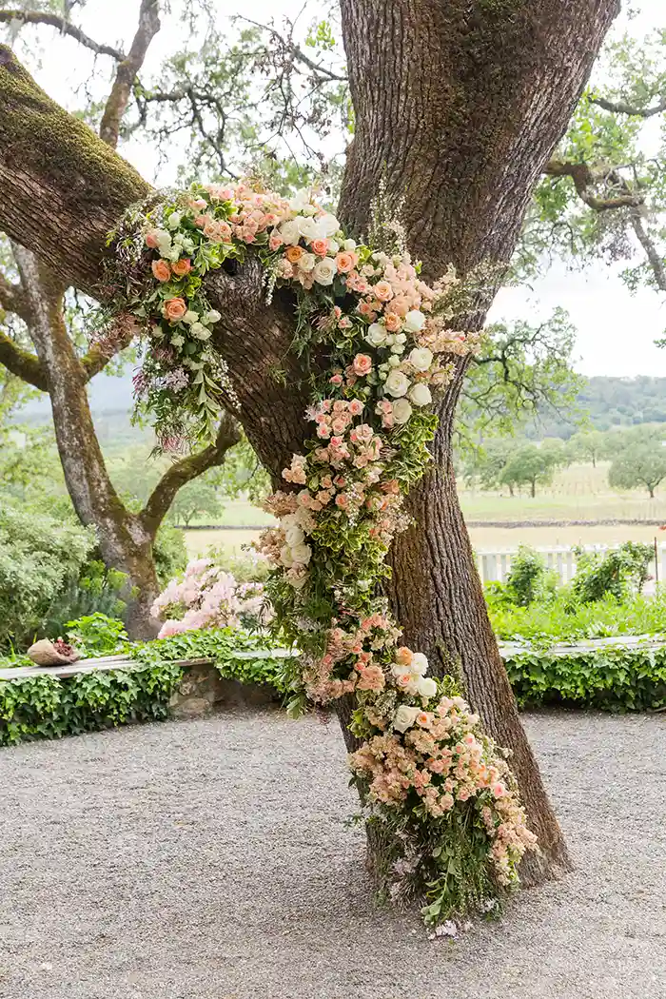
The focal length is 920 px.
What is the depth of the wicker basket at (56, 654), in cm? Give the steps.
Endpoints: (26, 653), (78, 653)
True size: about 27.6 cm
Apparent size = 78 - 26 = 52 px
Distance = focal length * true size / apparent size = 920 * 27.6 / 52 = 488.3 cm
